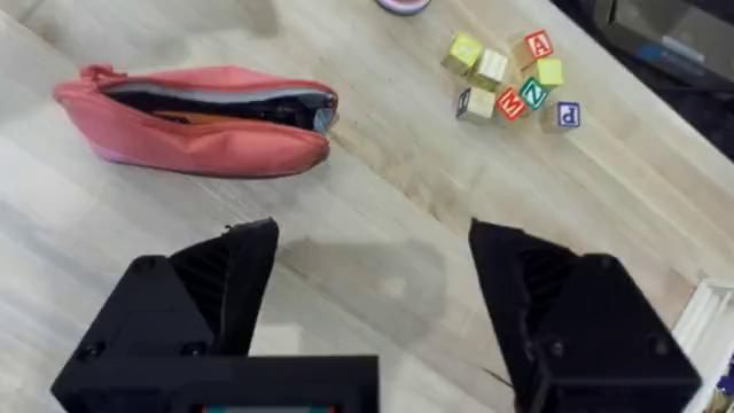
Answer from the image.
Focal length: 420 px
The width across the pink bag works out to 8.9 cm.
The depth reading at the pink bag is 35.1 cm.
